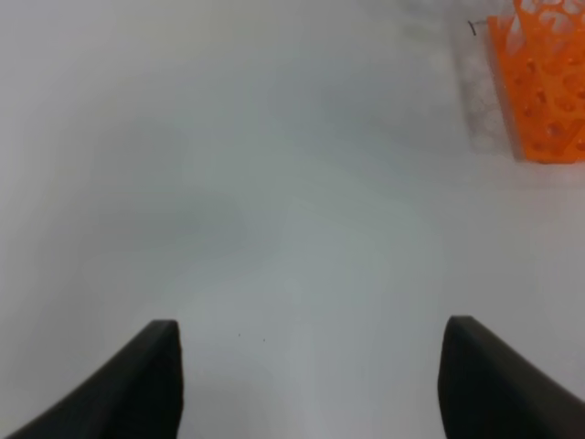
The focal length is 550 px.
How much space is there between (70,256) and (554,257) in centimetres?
34.0

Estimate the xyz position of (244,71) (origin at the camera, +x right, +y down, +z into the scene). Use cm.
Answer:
(-4.6, -13.1, 48.1)

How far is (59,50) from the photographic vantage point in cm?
48.3

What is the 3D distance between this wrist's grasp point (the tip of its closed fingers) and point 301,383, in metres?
0.234

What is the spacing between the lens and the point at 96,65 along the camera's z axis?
47.6cm

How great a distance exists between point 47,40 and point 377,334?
0.377 m

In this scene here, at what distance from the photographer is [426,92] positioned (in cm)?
47.8

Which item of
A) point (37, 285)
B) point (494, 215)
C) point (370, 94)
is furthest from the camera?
point (370, 94)

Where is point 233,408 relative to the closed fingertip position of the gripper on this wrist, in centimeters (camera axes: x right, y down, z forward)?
(-4.2, 8.2, 21.4)

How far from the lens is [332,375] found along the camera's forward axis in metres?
0.350

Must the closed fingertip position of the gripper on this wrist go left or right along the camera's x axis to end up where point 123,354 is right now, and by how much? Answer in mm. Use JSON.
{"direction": "left", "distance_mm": 36}

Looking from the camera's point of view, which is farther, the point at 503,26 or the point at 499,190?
the point at 503,26

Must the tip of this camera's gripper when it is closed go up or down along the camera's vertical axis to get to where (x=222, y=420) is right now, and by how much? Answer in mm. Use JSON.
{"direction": "down", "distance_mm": 88}

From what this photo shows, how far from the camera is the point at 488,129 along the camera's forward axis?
460 mm

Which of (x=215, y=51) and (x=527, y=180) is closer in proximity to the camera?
(x=527, y=180)

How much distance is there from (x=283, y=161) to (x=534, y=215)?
0.635ft

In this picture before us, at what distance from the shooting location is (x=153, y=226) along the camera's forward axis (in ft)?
1.308

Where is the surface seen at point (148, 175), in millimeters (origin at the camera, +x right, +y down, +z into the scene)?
(-113, -36, 421)

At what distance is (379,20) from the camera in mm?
522

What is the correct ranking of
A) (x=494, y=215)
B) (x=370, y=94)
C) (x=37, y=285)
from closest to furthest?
(x=37, y=285) → (x=494, y=215) → (x=370, y=94)

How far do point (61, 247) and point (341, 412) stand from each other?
0.219m

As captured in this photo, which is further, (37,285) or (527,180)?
(527,180)

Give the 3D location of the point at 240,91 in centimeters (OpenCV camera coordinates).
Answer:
(-4.8, -11.2, 47.0)

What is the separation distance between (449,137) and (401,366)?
19.7cm

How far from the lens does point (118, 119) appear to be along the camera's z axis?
1.468ft

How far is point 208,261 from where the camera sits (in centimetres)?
38.7

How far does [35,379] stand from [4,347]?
0.031m
